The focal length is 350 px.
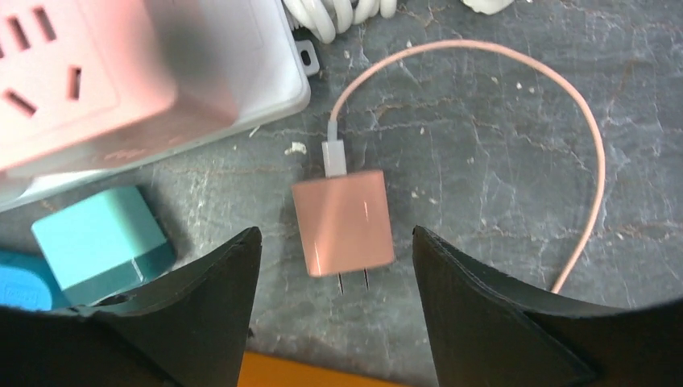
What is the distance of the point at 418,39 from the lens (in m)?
0.17

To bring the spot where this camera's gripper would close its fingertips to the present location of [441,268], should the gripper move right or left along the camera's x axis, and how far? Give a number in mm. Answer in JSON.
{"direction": "right", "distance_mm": 33}

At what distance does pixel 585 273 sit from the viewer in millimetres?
193

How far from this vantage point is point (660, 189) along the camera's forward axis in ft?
0.62

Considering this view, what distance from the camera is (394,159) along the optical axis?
0.585 feet

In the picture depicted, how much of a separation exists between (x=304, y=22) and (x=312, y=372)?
17.0 centimetres

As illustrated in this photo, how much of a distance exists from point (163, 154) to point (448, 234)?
145mm

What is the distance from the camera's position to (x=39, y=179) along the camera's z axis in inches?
5.53

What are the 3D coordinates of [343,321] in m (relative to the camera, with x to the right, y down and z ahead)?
(0.002, 0.068, 0.188)

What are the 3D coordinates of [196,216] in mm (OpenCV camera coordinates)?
(-72, 11, 176)

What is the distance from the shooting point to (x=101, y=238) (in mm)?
148

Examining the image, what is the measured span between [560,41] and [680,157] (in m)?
0.09

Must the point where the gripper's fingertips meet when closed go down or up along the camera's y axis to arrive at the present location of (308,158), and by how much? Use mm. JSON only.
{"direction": "up", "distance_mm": 35}

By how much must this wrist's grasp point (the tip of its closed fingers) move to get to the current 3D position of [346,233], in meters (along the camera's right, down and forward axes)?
(0.004, 0.000, 0.005)

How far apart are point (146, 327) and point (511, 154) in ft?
0.59

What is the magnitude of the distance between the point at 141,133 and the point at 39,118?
0.072 ft

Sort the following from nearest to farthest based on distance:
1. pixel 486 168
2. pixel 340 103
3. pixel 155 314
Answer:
pixel 155 314, pixel 340 103, pixel 486 168

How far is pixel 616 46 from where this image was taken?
0.18 metres

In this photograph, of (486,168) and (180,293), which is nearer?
(180,293)

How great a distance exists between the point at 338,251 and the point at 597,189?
14.7cm

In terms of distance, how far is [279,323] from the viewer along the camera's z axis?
7.30 inches

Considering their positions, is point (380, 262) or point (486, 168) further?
point (486, 168)

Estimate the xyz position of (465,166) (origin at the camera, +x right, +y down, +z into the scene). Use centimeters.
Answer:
(6.5, -1.5, 18.1)

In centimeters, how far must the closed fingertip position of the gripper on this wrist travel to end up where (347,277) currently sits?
4.5

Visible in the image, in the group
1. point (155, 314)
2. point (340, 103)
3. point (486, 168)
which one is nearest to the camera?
point (155, 314)

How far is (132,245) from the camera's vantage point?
15.0 centimetres

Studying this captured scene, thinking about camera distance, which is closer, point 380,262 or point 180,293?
point 180,293
